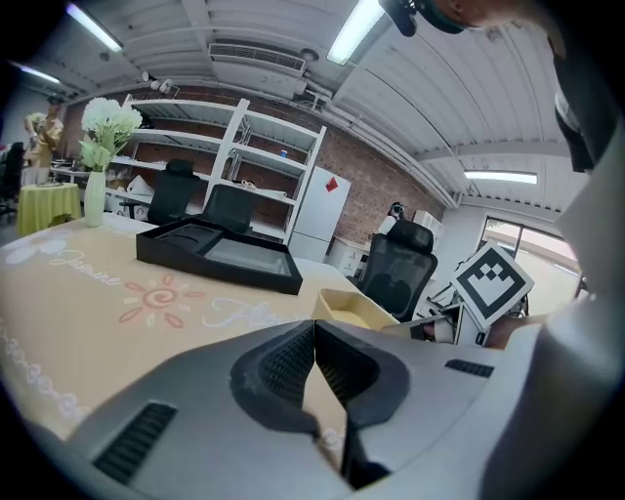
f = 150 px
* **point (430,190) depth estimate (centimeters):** 276
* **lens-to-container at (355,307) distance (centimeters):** 25
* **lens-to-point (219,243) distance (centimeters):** 35
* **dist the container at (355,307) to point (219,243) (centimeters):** 35
